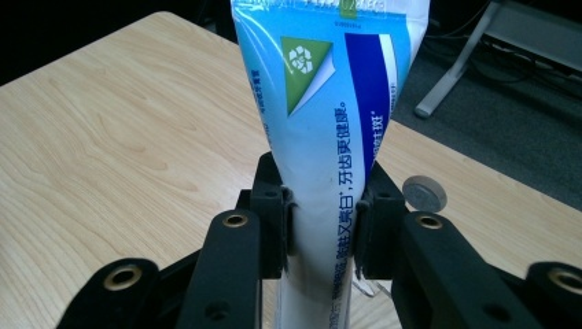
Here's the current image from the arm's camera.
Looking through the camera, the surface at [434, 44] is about 1.627m away.
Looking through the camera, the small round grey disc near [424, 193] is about 0.339m away.
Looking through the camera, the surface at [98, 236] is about 0.295m away.
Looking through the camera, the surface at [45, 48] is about 0.523m away.
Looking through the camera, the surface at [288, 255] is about 0.089m away.
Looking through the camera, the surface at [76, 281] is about 0.270m away.
